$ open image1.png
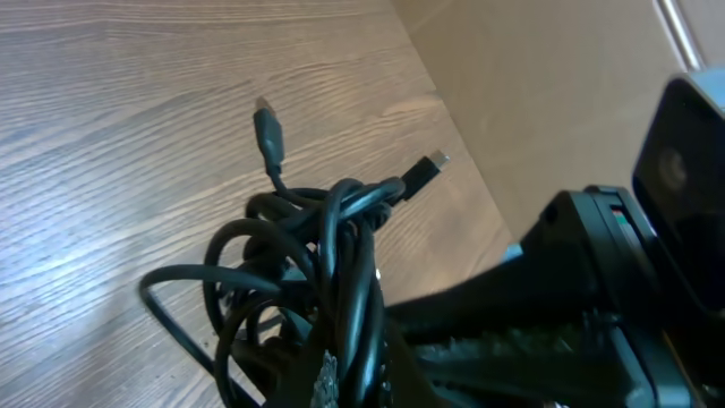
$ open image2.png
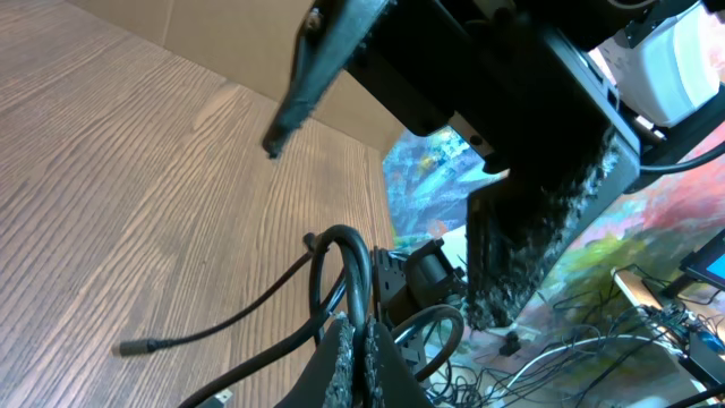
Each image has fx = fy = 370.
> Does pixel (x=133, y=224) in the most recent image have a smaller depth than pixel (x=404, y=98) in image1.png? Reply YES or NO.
YES
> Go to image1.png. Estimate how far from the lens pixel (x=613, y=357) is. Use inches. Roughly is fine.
4 in
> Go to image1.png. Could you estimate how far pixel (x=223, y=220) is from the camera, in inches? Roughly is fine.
18 in
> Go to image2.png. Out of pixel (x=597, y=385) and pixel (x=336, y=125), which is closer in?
pixel (x=336, y=125)
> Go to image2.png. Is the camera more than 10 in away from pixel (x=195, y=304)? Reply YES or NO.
YES
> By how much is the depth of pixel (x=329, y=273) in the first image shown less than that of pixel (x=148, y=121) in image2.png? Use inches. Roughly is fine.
21 in
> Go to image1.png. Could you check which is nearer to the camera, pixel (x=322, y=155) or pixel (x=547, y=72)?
pixel (x=322, y=155)
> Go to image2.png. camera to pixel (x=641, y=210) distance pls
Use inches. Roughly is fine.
48 in
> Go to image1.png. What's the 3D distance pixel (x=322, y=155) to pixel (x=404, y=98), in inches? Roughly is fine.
12 in
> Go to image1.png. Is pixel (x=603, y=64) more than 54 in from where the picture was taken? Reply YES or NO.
NO
